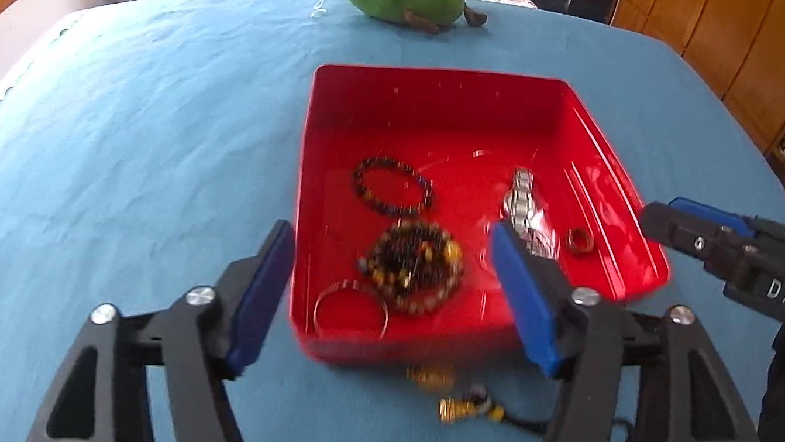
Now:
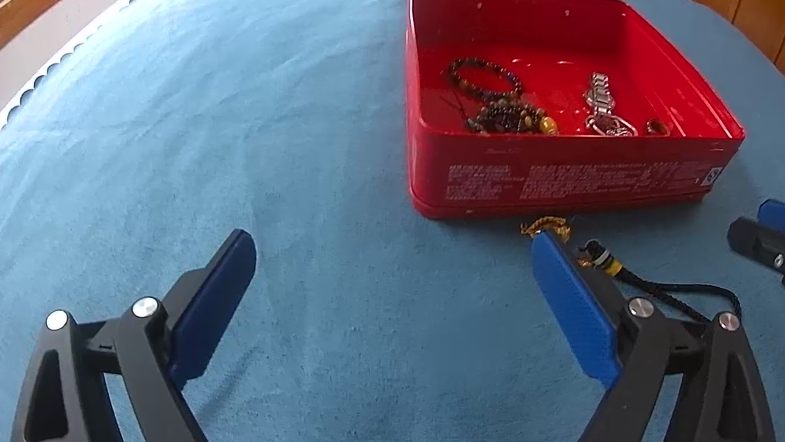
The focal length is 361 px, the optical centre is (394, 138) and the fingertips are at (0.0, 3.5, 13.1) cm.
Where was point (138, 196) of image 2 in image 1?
[66, 313]
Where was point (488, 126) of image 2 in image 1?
[384, 261]
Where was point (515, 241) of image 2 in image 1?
[398, 387]
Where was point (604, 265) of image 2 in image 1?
[486, 415]
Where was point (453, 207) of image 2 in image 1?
[339, 355]
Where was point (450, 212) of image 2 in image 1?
[338, 356]
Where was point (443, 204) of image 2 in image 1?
[325, 359]
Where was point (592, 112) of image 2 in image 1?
[508, 222]
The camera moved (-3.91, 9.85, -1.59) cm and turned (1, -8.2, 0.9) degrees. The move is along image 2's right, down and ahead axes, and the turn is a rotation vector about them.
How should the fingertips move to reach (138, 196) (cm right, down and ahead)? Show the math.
In image 1: (66, 313)
Lens distortion: too large to triangulate
Depth ~ 21.4 cm
Right of the camera ~ -18.8 cm
Down from the camera ~ 4.3 cm
From the fingertips = (right, down, depth) - fingertips = (-18.8, 4.3, 21.4) - (0.0, 3.5, 13.1) = (-18.8, 0.8, 8.3) cm
Between the fingers? no
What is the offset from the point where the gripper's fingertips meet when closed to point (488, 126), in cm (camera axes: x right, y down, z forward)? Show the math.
In image 1: (384, 261)
Lens distortion: small
Without the rotation = (384, 261) rotated by (-1, 8.2, -0.9) degrees = (438, 269)
Disparity in y = 269 - 126 = 143 px
Pixels from centre = 269 - 138 = 131 px
Depth = (focal length * move down - pixels from centre * move ahead) / disparity = (361 * 9.85 - 131 * (-1.59)) / 143 = (3555.85 - (-208.29)) / 143 = 3764.14 / 143 = 26.3 cm
Right of the camera = (x - centre x) * depth / focal length = (488 - 394) * 26.3 / 361 = 6.8 cm
Down from the camera = (y - centre y) * depth / focal length = (126 - 138) * 26.3 / 361 = -0.9 cm
From the fingertips = (right, down, depth) - fingertips = (6.8, -0.9, 26.3) - (0.0, 3.5, 13.1) = (6.8, -4.4, 13.2) cm
Between the fingers? no
